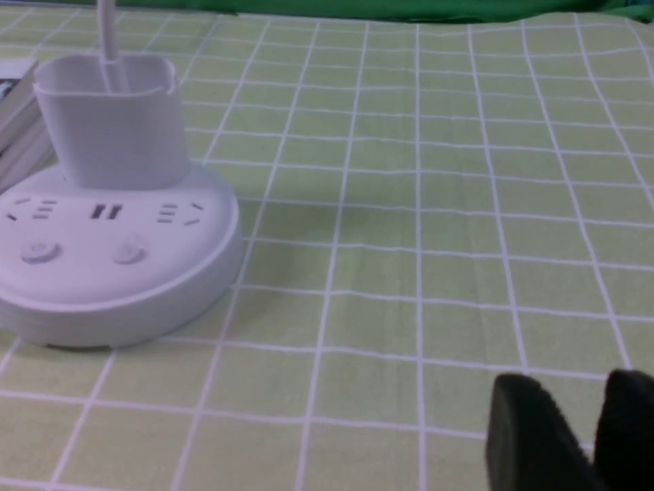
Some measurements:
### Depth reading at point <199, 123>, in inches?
About 18.6 inches.

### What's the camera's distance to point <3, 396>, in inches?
11.1 inches from the camera.

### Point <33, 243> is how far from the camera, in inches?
12.2 inches.

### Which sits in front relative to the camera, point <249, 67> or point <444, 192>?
It looks like point <444, 192> is nearer.

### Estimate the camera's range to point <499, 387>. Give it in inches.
Maybe 4.0 inches.

